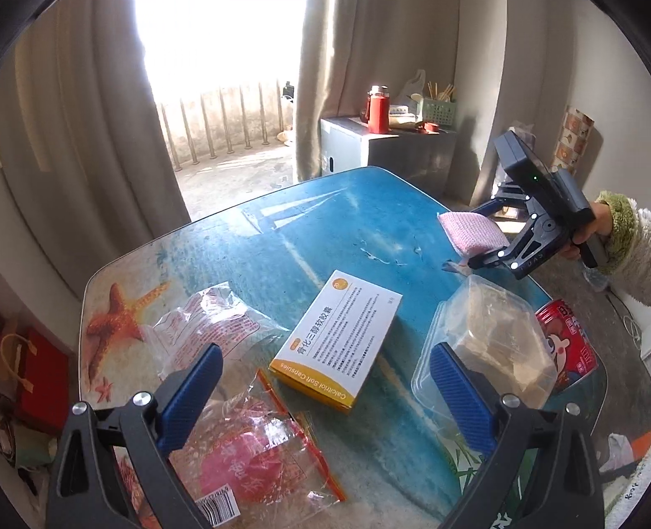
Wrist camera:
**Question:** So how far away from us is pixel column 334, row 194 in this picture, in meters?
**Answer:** 0.402

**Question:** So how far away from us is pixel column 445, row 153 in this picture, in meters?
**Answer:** 1.025

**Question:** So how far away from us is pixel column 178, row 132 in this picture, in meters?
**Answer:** 1.500

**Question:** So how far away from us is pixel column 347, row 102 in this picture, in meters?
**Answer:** 0.979

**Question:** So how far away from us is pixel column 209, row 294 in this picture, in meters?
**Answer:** 0.239

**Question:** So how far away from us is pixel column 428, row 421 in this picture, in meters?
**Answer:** 0.174

